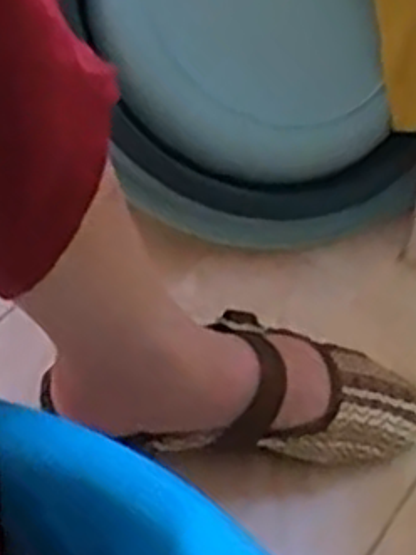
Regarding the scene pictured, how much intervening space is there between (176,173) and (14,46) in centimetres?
36.8

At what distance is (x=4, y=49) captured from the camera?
409mm

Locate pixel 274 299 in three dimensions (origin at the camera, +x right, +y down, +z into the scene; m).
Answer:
(0.049, 0.015, 0.798)

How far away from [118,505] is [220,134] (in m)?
0.360

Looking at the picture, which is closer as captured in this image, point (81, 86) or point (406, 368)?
point (81, 86)

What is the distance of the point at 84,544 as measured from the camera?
0.486 metres

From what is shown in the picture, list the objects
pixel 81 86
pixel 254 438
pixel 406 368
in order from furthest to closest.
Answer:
pixel 406 368 > pixel 254 438 > pixel 81 86

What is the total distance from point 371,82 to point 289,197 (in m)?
0.111

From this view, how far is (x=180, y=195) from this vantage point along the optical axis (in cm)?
78.4

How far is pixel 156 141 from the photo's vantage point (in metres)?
0.763

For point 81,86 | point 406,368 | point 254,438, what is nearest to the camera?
point 81,86

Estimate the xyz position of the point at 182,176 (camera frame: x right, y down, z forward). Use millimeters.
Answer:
(-19, -73, 776)

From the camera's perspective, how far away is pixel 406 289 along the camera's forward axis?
828 millimetres

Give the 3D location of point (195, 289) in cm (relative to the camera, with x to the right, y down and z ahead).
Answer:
(-0.9, 0.8, 79.7)

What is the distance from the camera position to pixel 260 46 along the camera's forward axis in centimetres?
77.4

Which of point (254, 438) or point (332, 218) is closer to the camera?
point (254, 438)

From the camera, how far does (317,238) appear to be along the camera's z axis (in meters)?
0.832

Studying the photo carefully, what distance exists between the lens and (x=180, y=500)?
465 mm

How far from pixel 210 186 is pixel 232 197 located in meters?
0.020

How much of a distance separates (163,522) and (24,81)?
19.2cm

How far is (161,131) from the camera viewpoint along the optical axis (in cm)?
75.9

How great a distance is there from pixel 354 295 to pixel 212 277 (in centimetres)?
10.8
